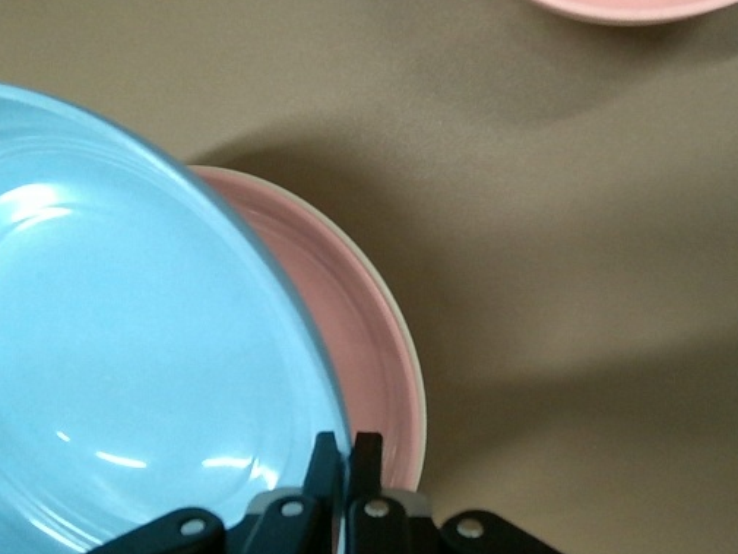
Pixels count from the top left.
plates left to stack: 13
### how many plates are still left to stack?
there are 13 plates left to stack.

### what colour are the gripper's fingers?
black

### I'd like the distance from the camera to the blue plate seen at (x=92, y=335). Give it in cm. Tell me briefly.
The blue plate seen at (x=92, y=335) sits about 17 cm away.

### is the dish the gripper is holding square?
no, it's round

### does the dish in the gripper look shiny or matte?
it looks shiny, with bright light reflections on its surface.

